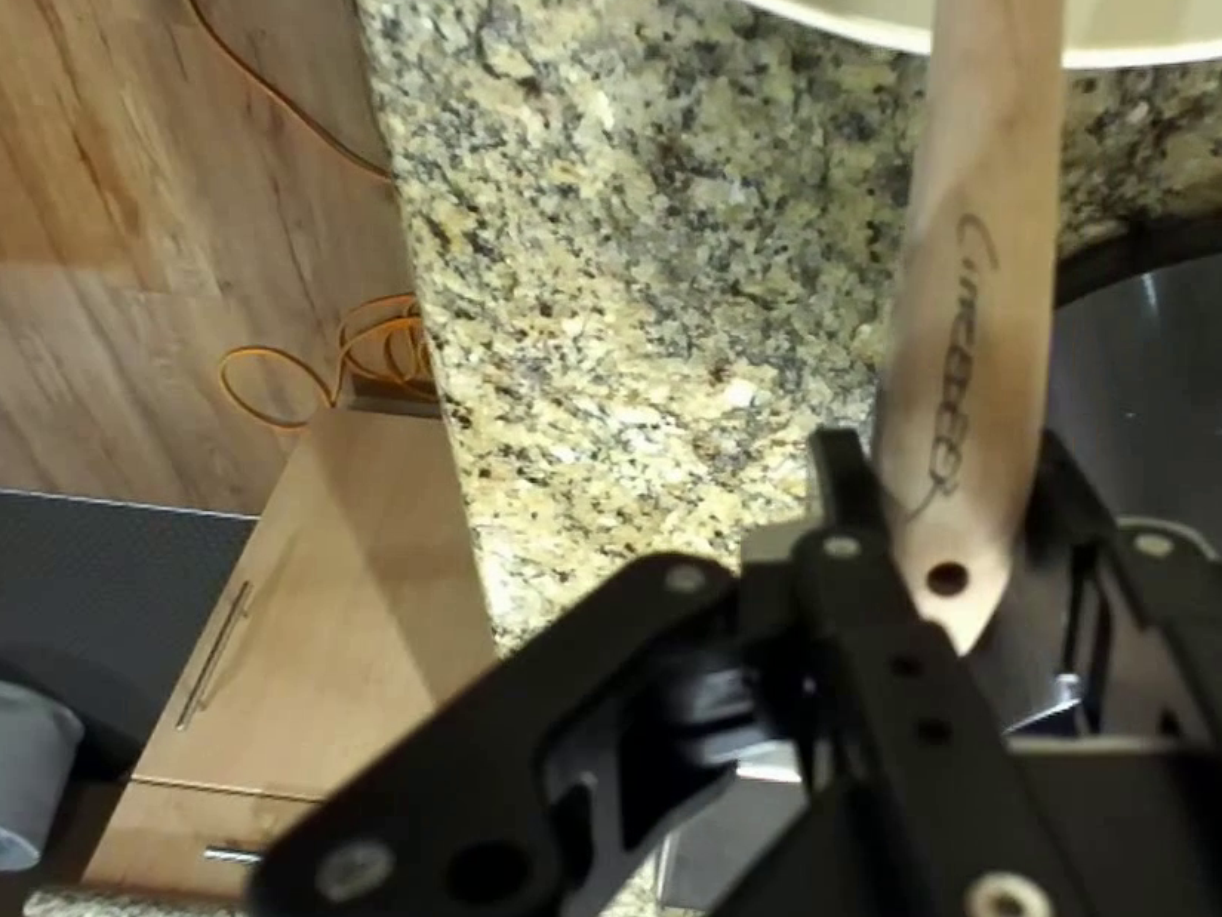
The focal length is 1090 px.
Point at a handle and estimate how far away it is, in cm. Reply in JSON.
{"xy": [967, 362], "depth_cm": 14.7}
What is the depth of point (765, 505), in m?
0.52
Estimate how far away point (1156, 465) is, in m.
0.29
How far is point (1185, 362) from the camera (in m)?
0.31
